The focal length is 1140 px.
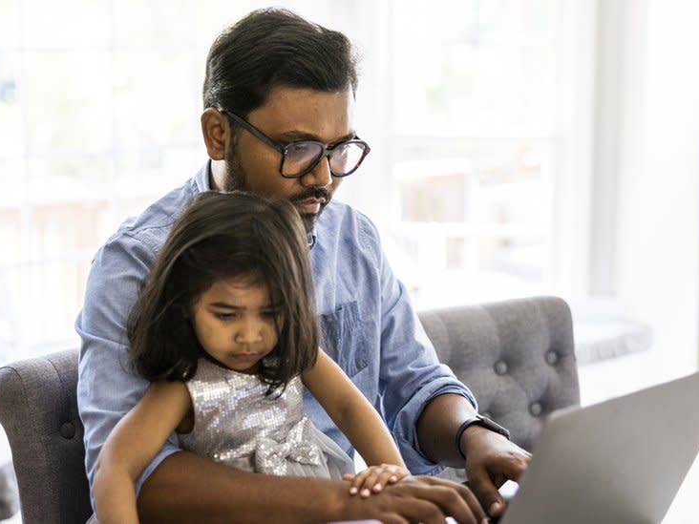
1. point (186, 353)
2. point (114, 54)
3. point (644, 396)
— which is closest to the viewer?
point (644, 396)

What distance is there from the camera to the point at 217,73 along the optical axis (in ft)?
5.75

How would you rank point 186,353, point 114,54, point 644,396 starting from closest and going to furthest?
point 644,396
point 186,353
point 114,54

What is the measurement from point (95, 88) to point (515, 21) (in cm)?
145

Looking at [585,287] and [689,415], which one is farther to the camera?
[585,287]

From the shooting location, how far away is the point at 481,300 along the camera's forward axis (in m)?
4.01

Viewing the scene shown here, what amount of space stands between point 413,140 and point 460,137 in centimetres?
17

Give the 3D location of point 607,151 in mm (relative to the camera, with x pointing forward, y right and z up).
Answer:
(3969, 900, 386)

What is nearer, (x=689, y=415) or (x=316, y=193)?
(x=689, y=415)

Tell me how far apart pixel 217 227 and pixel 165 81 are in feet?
7.99

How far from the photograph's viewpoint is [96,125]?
144 inches

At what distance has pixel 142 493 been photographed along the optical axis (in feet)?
4.58

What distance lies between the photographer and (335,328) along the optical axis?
71.6 inches

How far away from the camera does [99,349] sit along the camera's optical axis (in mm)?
1495

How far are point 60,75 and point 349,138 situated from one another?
2103 millimetres

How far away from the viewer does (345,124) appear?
5.58ft

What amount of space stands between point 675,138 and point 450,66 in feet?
2.64

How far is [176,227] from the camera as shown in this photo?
1445 mm

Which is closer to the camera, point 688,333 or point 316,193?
point 316,193

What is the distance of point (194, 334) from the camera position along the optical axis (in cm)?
147

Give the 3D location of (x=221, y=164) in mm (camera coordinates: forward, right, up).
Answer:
(1771, -200, 151)

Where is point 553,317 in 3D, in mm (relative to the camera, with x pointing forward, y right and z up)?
(2242, 401, -109)

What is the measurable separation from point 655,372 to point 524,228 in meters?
0.68
